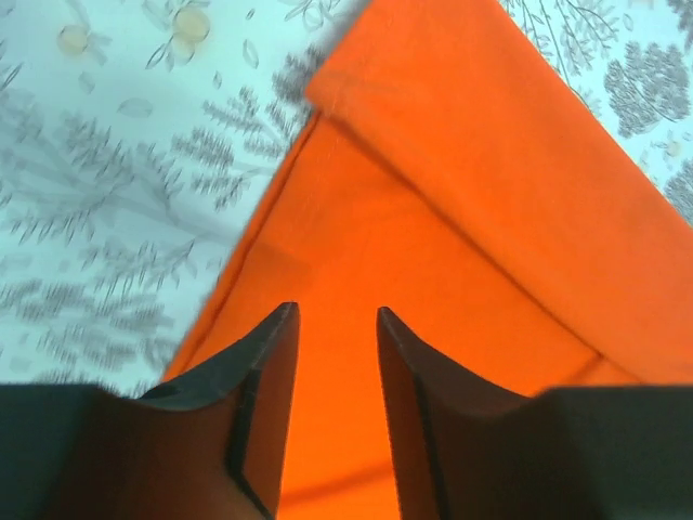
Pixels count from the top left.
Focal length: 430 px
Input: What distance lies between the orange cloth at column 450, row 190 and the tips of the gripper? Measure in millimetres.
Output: Around 103 mm
